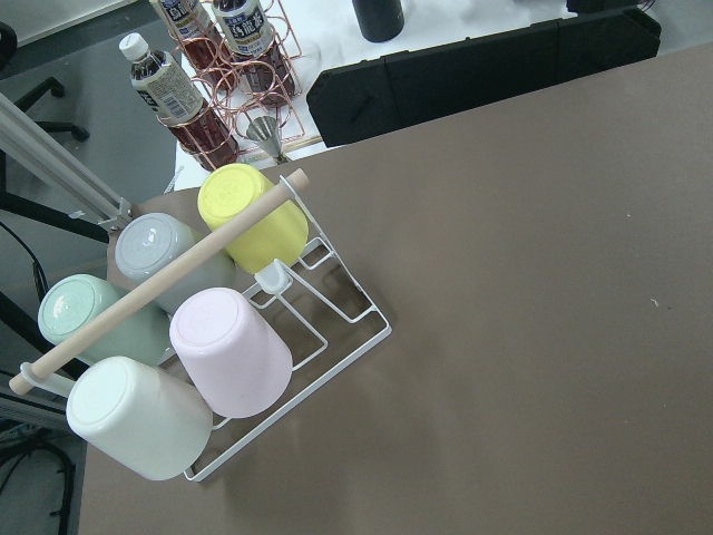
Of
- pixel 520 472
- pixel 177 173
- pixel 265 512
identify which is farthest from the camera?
pixel 177 173

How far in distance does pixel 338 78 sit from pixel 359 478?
425mm

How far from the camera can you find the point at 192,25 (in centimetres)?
71.0

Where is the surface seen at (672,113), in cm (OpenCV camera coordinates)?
(30.9, -15.4, 50.7)

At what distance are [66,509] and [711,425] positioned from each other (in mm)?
1396

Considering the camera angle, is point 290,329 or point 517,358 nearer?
point 517,358

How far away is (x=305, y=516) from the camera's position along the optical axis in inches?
16.98

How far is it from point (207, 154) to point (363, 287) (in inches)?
13.57

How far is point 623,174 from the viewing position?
0.492 m

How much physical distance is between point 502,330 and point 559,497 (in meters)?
0.138

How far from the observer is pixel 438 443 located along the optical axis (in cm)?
43.0

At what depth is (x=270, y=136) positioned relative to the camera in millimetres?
639

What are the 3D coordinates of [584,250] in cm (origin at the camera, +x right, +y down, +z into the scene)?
(20.6, -1.8, 46.9)

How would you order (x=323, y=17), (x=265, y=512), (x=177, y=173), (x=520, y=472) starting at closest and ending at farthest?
(x=520, y=472) < (x=265, y=512) < (x=177, y=173) < (x=323, y=17)

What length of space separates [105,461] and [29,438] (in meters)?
1.085

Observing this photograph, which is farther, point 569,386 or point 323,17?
point 323,17

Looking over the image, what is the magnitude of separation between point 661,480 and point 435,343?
0.197 m

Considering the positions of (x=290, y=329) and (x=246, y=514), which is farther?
(x=290, y=329)

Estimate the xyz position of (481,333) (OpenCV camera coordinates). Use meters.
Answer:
(0.111, 0.056, 0.460)

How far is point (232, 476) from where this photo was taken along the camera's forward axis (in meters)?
0.462

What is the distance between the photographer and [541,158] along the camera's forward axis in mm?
523

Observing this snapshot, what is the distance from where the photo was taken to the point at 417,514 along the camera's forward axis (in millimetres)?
410

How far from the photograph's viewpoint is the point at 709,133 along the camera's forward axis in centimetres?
48.8
